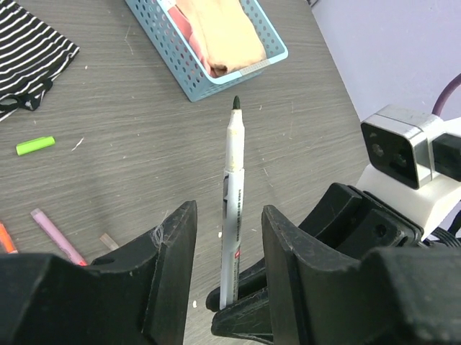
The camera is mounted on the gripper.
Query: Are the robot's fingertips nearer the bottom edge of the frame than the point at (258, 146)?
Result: Yes.
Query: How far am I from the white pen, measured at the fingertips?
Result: 11mm.
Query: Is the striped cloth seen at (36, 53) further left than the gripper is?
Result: Yes.
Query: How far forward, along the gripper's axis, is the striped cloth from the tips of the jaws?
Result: 278mm.
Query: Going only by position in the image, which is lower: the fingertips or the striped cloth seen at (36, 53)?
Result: The fingertips.
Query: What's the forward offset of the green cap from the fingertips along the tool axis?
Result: 156mm.
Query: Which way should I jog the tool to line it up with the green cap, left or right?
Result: Left.
